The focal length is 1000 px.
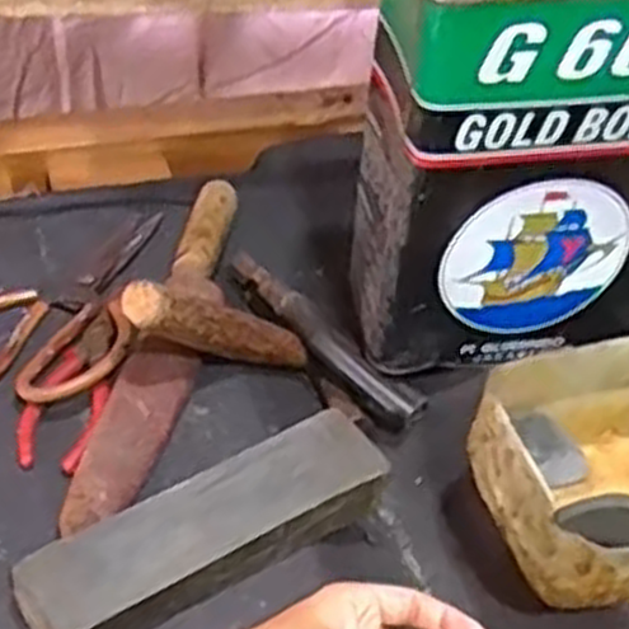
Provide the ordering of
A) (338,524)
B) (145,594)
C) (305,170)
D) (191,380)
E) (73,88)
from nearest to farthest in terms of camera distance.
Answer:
(145,594), (338,524), (191,380), (305,170), (73,88)

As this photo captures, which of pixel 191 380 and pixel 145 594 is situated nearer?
pixel 145 594

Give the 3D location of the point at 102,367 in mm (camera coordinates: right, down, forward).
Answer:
(-122, 31, 564)

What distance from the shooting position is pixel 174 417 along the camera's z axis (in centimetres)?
55.8

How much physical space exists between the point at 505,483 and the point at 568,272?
0.142m

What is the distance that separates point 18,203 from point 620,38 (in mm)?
409

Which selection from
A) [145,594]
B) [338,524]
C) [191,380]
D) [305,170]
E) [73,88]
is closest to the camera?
[145,594]

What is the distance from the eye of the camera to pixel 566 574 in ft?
1.530

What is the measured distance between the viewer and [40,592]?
1.446 feet

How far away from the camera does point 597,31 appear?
18.73 inches

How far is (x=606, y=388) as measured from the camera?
1.870ft

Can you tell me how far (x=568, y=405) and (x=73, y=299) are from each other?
11.80 inches

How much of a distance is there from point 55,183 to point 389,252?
28.3 centimetres

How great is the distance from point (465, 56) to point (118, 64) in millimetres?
713

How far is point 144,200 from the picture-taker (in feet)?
2.351

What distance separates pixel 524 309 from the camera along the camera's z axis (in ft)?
1.946

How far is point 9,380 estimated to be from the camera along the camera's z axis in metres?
0.567

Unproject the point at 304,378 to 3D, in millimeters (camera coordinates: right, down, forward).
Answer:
(-7, 41, 644)

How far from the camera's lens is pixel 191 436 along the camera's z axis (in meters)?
0.566

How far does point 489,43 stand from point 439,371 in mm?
210

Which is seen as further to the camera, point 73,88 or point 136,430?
point 73,88

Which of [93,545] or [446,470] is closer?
[93,545]

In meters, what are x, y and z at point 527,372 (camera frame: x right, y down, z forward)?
(0.109, 0.032, 0.536)
